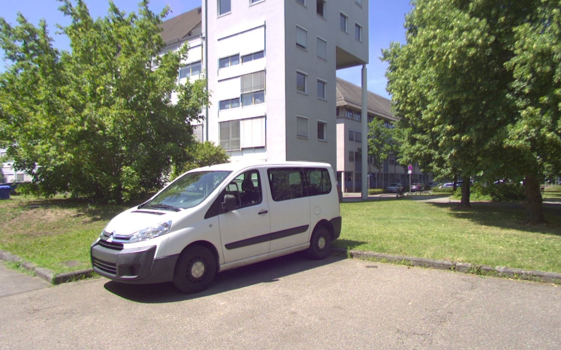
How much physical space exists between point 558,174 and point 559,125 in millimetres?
5287

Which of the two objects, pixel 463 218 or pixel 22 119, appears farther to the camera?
pixel 463 218

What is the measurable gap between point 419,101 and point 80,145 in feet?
40.4

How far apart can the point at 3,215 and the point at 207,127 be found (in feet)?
57.3

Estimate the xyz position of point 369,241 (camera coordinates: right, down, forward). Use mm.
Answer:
(2015, 1486, 8117)

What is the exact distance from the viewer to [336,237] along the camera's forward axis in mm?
7328

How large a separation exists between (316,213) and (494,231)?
6.28m

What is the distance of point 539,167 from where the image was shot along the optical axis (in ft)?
31.2

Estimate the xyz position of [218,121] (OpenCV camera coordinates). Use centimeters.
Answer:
(-464, -389, 2634)

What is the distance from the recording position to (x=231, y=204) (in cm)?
520

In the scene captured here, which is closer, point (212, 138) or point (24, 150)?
point (24, 150)

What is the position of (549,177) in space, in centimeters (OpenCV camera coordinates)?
(731, 9, 999)

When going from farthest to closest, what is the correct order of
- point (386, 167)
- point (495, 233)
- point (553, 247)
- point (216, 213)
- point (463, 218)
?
1. point (386, 167)
2. point (463, 218)
3. point (495, 233)
4. point (553, 247)
5. point (216, 213)

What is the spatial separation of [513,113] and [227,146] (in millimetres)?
18943

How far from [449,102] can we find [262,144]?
49.1 feet

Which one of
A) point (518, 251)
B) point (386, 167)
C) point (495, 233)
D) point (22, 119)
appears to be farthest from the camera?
point (386, 167)

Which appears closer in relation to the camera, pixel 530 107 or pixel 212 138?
pixel 530 107

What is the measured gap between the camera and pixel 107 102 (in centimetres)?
1253

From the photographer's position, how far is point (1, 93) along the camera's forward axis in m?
13.2

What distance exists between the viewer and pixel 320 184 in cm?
737

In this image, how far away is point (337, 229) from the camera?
738 centimetres

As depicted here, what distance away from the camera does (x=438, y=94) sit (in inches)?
436

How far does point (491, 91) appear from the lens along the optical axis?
10.6 meters
